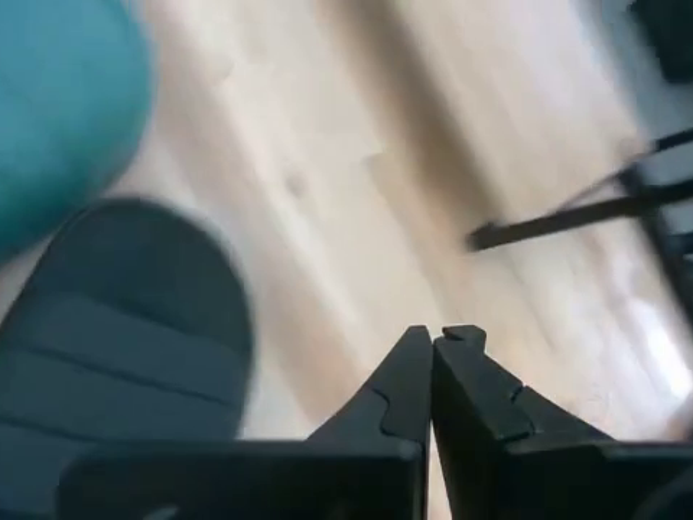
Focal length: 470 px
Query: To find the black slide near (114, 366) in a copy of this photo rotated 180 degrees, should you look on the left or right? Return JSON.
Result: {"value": "right"}
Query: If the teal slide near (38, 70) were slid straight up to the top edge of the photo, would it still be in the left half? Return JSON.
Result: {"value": "yes"}
